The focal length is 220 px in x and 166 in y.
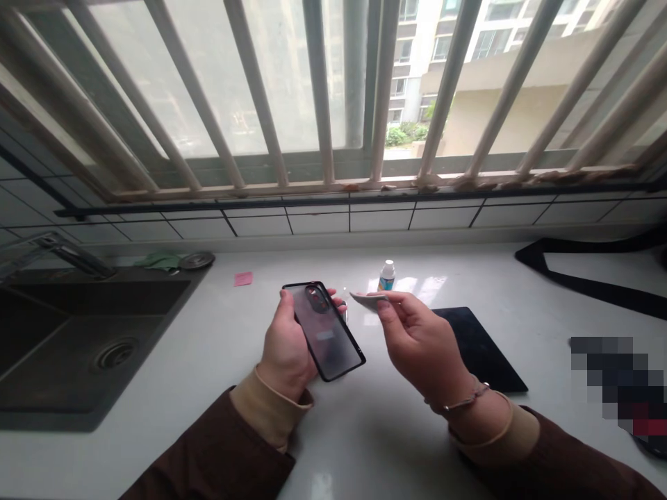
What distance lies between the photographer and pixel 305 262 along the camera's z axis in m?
0.629

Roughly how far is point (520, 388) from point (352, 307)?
0.883ft

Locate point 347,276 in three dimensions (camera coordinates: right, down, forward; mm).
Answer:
(38, 99, 617)

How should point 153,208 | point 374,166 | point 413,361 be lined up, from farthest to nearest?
point 153,208 > point 374,166 > point 413,361

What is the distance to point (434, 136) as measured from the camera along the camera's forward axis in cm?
41.4

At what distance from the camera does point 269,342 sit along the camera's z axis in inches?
10.28

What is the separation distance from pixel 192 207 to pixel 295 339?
0.474 m

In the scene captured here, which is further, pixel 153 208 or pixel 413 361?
pixel 153 208

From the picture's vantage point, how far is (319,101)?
36.8cm

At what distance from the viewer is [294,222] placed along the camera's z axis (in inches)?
21.92

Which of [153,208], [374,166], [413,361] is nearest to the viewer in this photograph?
[413,361]

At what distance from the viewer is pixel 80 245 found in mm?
592

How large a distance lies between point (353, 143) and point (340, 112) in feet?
0.278

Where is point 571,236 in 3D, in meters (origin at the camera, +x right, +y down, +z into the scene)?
(0.595, -0.043, 0.573)

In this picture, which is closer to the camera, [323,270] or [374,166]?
[374,166]

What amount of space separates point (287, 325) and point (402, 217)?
0.426m

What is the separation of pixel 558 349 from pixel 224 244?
0.732 m

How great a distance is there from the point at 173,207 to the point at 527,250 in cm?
84.2

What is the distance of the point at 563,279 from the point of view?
48.3 cm

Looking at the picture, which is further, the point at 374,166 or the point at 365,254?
the point at 365,254

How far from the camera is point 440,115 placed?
1.264ft

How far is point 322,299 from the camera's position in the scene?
1.157ft

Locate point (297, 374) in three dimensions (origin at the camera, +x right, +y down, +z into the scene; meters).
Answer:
(-0.041, 0.191, 0.252)
